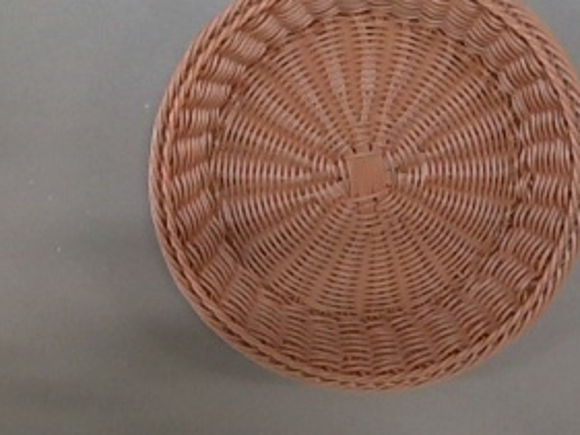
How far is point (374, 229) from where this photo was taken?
0.573 m

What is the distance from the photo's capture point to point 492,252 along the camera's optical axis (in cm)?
57.3

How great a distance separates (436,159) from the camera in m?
0.563

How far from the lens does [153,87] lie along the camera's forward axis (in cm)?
56.4

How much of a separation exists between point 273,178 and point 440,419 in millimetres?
229

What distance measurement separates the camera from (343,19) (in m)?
0.541

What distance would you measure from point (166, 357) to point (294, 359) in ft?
0.357

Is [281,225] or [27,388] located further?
[27,388]

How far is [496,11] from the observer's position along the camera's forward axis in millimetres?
498

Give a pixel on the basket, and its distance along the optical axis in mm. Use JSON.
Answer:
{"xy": [370, 165], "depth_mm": 564}

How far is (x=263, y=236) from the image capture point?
57.4 centimetres

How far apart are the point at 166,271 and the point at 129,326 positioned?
0.052m

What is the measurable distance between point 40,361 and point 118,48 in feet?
0.795

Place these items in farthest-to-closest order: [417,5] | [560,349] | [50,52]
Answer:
1. [560,349]
2. [50,52]
3. [417,5]

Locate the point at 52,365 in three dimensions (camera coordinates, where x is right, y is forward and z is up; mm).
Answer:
(-180, 607, -112)

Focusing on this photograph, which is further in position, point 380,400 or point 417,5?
point 380,400

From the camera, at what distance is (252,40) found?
0.525 metres

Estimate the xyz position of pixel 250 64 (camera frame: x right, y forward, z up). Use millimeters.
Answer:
(-27, 544, 104)
